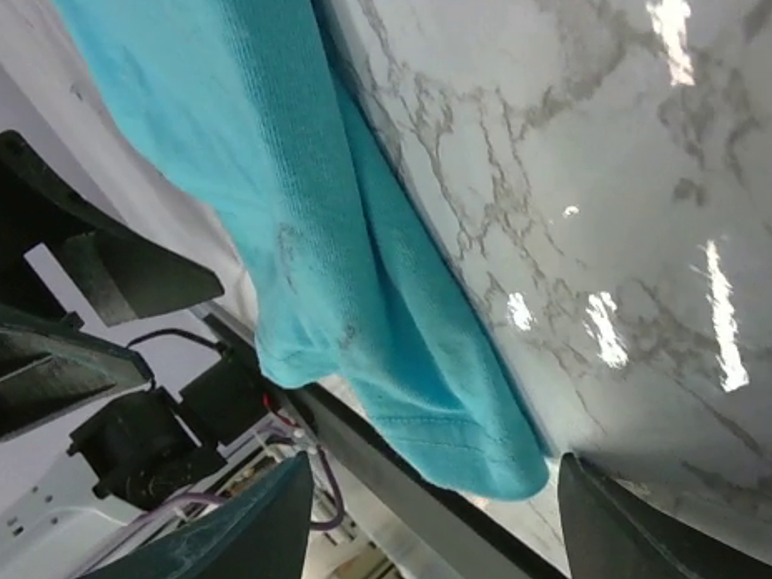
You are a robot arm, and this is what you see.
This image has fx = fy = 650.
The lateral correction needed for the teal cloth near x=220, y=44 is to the left.
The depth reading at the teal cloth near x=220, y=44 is 4 inches.
